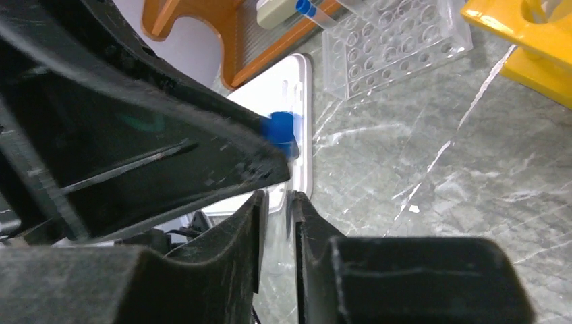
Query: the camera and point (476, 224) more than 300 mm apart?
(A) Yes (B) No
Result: B
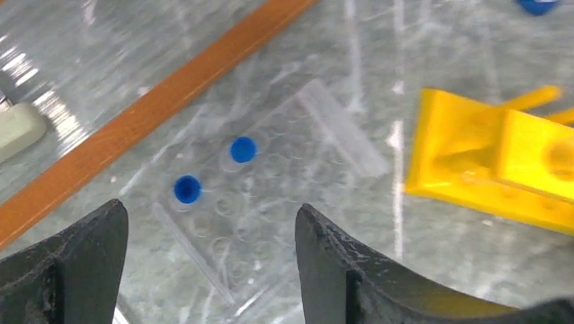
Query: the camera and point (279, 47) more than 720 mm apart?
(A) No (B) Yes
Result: A
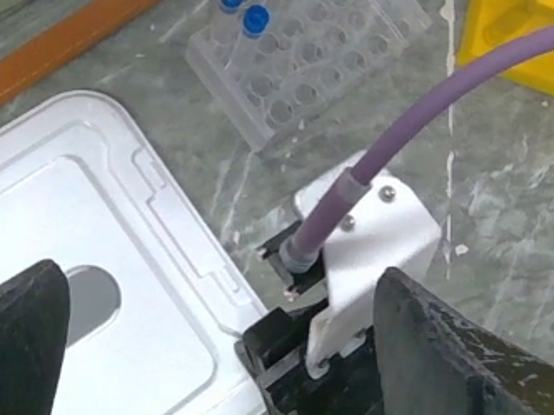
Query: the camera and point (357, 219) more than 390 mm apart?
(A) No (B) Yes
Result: A
